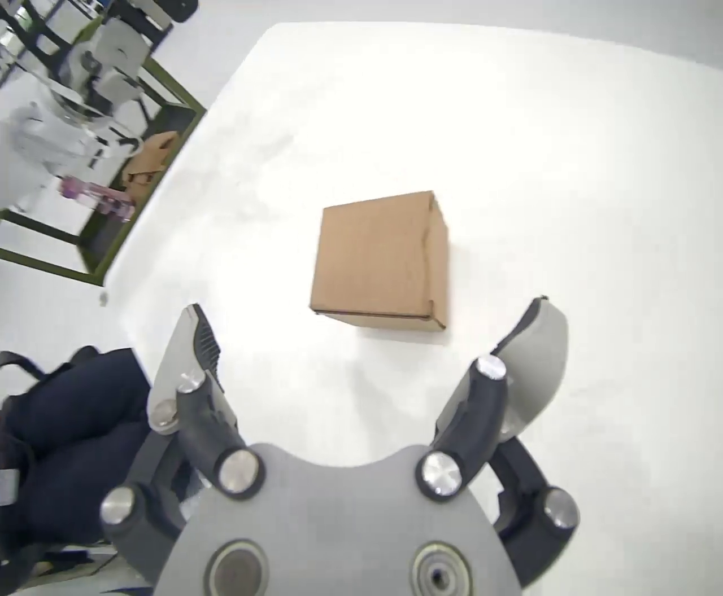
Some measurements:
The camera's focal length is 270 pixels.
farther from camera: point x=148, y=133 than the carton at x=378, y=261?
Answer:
yes
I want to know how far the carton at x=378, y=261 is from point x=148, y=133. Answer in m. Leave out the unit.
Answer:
1.129
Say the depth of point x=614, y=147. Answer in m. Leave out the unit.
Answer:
0.198
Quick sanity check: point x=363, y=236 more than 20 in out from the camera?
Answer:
no
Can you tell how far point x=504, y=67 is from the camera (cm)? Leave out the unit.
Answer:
25.7
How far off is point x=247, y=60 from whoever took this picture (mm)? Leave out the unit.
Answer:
477
